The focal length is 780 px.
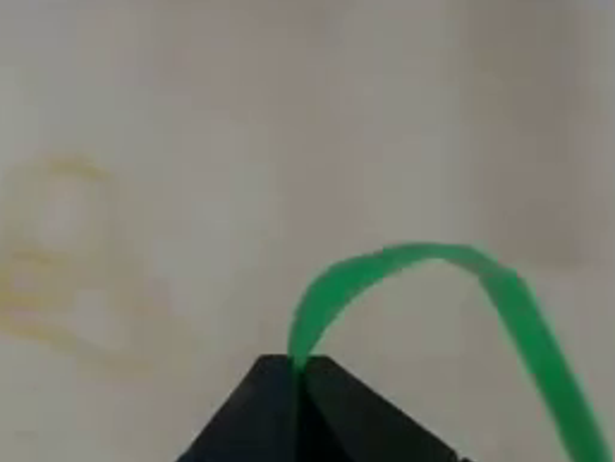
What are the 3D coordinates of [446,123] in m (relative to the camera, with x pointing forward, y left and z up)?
(0.288, -0.048, 0.038)

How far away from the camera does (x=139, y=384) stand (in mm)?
262

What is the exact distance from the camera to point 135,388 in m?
0.262

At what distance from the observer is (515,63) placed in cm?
29.4

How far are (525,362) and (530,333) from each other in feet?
0.033

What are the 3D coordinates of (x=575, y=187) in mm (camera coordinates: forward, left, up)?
(288, -92, 15)

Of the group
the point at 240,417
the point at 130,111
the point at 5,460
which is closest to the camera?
the point at 240,417

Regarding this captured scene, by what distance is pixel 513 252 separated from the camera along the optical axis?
0.925ft

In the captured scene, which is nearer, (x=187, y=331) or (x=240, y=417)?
(x=240, y=417)

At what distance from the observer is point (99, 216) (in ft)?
0.887

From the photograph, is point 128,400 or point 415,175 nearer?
point 128,400

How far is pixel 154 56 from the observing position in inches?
11.10

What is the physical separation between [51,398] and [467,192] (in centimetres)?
16.3

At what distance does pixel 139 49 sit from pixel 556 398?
191 millimetres

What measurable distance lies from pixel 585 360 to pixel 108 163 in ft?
0.587

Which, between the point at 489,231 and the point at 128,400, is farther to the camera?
the point at 489,231

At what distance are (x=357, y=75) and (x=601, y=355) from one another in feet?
0.422

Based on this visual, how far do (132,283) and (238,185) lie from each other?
51 mm

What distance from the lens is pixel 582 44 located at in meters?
0.297

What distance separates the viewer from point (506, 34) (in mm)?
295

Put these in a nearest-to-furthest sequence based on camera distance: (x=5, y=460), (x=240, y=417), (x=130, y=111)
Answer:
(x=240, y=417) → (x=5, y=460) → (x=130, y=111)

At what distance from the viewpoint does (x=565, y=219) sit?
0.286 meters

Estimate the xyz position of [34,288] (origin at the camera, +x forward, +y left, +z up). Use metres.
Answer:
(0.264, 0.097, -0.020)
